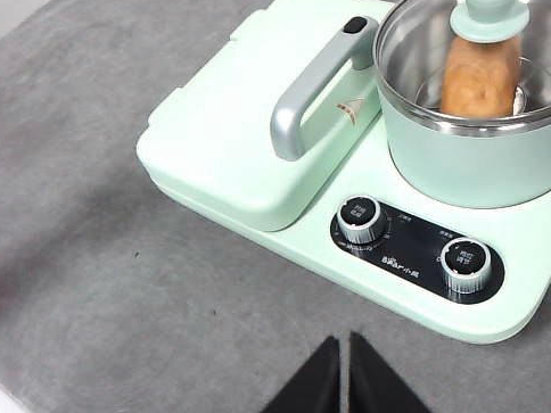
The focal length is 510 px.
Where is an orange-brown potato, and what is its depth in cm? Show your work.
Position in the image: (483, 71)
Opposite edges: (445, 73), (518, 78)
Size in the image = √((518 − 445)² + (78 − 73)²) = 73 px
Real size ≈ 5.0 cm
Distance = focal length × real size / size in the image = 510 × 5.0 / 73 = 34.9 cm
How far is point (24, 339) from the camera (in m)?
0.467
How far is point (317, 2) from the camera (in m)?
0.505
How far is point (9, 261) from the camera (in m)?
0.523
